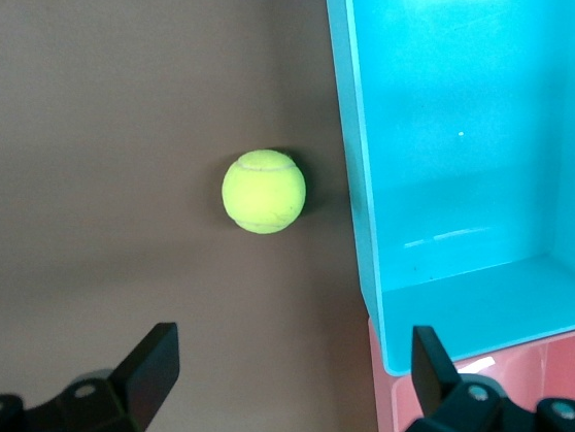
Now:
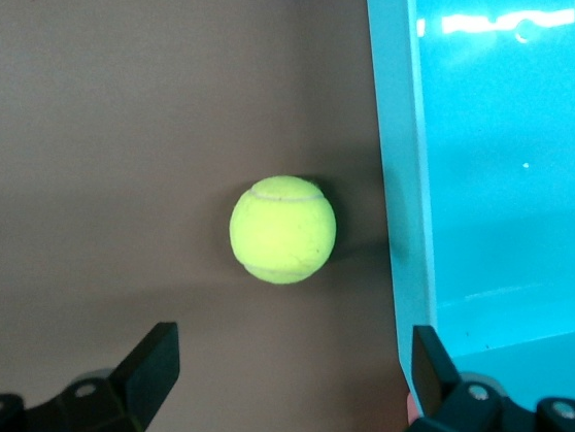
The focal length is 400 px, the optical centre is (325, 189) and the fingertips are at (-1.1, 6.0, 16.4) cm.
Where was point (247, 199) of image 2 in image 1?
[235, 169]
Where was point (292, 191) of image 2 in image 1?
[269, 162]
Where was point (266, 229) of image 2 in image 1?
[251, 192]
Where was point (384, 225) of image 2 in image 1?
[345, 182]
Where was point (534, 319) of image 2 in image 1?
[468, 256]
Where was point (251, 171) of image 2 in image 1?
[238, 145]
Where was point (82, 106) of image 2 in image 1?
[93, 95]
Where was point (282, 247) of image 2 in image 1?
[264, 206]
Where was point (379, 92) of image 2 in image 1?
[338, 77]
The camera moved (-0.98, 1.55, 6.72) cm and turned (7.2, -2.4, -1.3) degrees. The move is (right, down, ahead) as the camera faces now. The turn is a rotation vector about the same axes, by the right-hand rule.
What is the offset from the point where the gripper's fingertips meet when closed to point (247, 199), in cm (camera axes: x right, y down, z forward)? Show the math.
In image 1: (235, 169)
Lens distortion: small
Without the rotation = (235, 169) rotated by (-7.2, 2.4, 1.3) degrees = (252, 217)
Shift in y = 217 - 199 = 18 px
Pixels from centre = 217 - 189 = 28 px
Depth = (focal length * move down - pixels from centre * move ahead) / shift = (400 * 1.55 - 28 * 6.72) / 18 = (620 - 188.16) / 18 = 431.84 / 18 = 24.0 cm
Right of the camera = (x - centre x) * depth / focal length = (247 - 325) * 24.0 / 400 = -4.7 cm
Down from the camera = (y - centre y) * depth / focal length = (199 - 189) * 24.0 / 400 = 0.6 cm
From the fingertips = (right, down, depth) - fingertips = (-4.7, 0.6, 24.0) - (-1.1, 6.0, 16.4) = (-3.6, -5.4, 7.6) cm
Between the fingers? no
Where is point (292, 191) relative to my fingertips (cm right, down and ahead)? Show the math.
In image 1: (269, 162)
Lens distortion: small
Without the rotation = (269, 162) rotated by (-7.2, 2.4, 1.3) degrees = (286, 211)
Shift in y = 211 - 191 = 20 px
Pixels from centre = 211 - 189 = 22 px
Depth = (focal length * move down - pixels from centre * move ahead) / shift = (400 * 1.55 - 22 * 6.72) / 20 = (620 - 147.84) / 20 = 472.16 / 20 = 23.6 cm
Right of the camera = (x - centre x) * depth / focal length = (292 - 325) * 23.6 / 400 = -1.9 cm
Down from the camera = (y - centre y) * depth / focal length = (191 - 189) * 23.6 / 400 = 0.1 cm
From the fingertips = (right, down, depth) - fingertips = (-1.9, 0.1, 23.6) - (-1.1, 6.0, 16.4) = (-0.8, -5.9, 7.2) cm
Between the fingers? no
